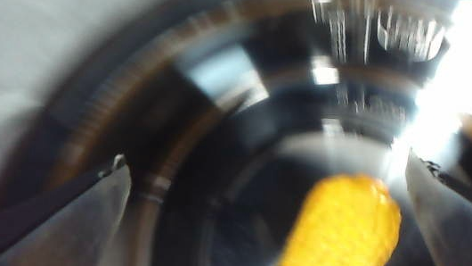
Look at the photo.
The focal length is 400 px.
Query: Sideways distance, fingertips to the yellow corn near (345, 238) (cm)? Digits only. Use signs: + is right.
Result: 3.0
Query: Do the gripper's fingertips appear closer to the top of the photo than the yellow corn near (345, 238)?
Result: yes
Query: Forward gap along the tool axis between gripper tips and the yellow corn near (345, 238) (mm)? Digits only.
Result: 14
